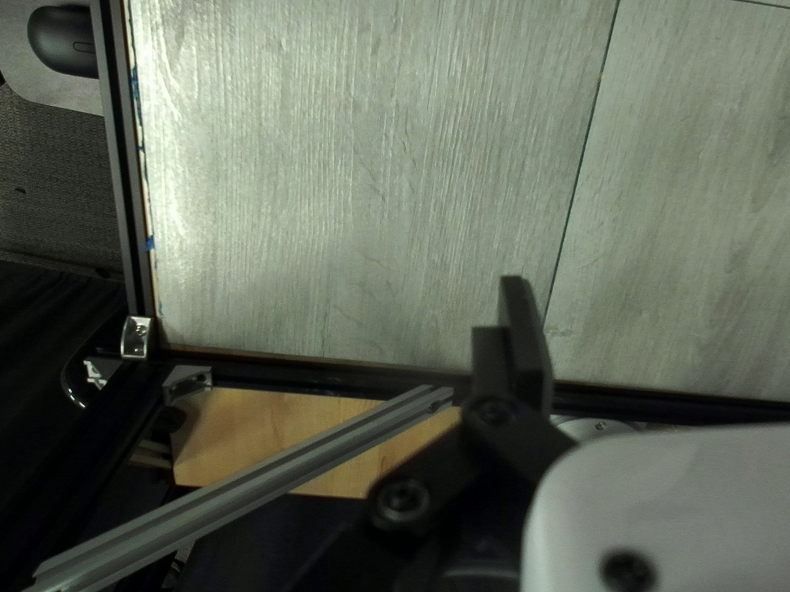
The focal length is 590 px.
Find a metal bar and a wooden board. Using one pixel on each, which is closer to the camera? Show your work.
Metal bar: pixel (97, 551), depth ≈ 31.9 cm
Wooden board: pixel (789, 159), depth ≈ 42.7 cm
Depths: 31.9 < 42.7
Closer: metal bar
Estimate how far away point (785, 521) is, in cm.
7.1
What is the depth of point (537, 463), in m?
0.095
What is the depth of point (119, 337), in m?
0.471
